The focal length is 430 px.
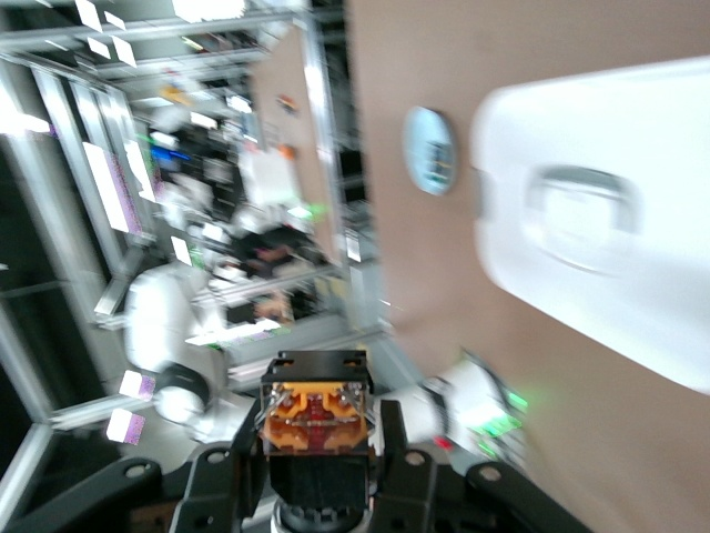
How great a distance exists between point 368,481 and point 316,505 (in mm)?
18

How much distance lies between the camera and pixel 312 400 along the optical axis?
0.133 m

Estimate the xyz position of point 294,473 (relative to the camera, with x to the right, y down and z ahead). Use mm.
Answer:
(-20, 64, 133)

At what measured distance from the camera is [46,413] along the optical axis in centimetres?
129.2

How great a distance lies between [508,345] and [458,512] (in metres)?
0.788

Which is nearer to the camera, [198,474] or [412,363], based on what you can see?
[198,474]

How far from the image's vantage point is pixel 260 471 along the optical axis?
0.134m

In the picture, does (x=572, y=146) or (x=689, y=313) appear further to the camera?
(x=572, y=146)

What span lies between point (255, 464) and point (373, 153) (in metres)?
1.284

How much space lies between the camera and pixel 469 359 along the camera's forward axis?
1.016m

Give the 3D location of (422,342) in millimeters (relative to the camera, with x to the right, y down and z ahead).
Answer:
(194, 224, 1298)

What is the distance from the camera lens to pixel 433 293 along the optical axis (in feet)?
3.717

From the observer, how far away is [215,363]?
0.637 metres

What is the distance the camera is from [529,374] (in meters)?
0.794

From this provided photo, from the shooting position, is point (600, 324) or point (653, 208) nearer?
point (653, 208)

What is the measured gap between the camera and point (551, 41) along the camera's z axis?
1.867ft

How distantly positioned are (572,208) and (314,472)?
36.3 centimetres

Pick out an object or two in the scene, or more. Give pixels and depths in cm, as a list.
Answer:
- orange switch (315,419): 13.2 cm
- white lidded box (599,212): 37.1 cm
